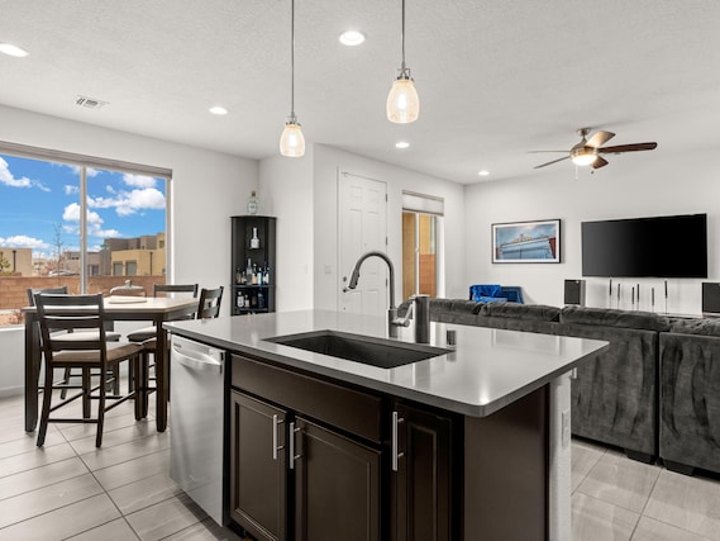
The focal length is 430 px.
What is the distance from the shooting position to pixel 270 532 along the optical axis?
1.60m

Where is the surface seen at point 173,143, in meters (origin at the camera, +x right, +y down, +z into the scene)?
(-2.15, -1.46, 4.92)

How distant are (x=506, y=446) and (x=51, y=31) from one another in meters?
3.32

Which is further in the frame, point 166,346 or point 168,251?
point 168,251

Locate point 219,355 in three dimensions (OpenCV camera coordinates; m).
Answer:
(-0.59, 0.36, 1.80)

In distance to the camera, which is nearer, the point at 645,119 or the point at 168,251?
the point at 645,119

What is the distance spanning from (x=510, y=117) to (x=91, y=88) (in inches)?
145

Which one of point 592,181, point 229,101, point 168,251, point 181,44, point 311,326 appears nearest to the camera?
point 311,326

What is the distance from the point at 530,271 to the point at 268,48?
214 inches

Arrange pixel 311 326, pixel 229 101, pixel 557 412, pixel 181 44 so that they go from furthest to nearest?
pixel 229 101 > pixel 181 44 > pixel 311 326 > pixel 557 412

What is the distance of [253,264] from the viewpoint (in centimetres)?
557

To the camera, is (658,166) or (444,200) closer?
(658,166)

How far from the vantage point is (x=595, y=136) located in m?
4.11

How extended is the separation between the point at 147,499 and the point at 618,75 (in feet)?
13.6

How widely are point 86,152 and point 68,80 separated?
116cm

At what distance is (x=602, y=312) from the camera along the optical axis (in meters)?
2.70

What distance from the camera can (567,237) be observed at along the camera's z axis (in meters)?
6.47

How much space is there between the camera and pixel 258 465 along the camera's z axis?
1646 mm

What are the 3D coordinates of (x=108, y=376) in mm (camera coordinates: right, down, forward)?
(-2256, 952, 3805)

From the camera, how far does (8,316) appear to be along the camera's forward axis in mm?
3981

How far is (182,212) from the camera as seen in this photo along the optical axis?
16.3ft

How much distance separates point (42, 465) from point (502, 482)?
105 inches

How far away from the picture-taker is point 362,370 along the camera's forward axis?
124 centimetres
